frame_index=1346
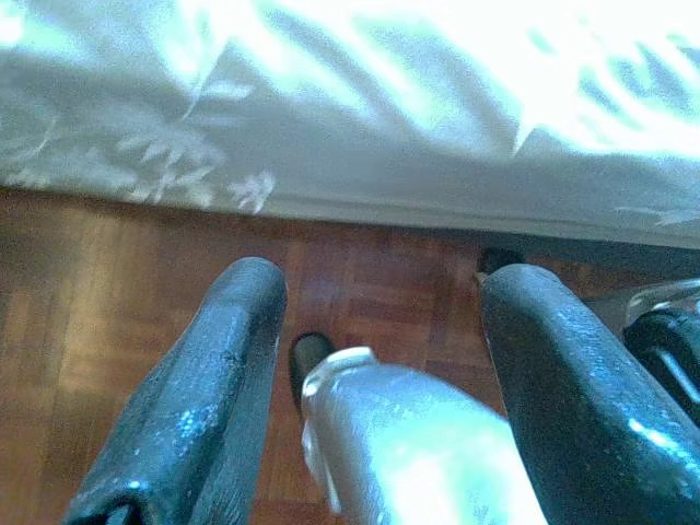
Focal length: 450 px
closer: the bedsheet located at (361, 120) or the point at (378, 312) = bedsheet located at (361, 120)
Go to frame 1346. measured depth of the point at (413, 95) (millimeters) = 222
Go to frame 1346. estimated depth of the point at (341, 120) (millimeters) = 230
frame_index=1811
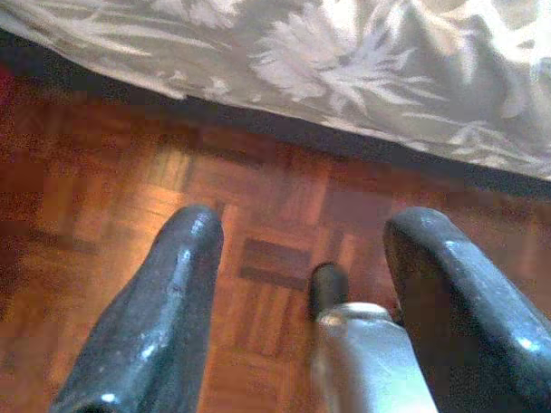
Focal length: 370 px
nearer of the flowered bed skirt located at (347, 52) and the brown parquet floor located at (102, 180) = flowered bed skirt
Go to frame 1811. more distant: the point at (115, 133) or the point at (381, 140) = point at (115, 133)
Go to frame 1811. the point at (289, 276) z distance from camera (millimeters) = 677
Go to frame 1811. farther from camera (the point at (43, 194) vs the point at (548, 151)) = point at (43, 194)
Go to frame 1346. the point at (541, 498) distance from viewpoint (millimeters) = 74
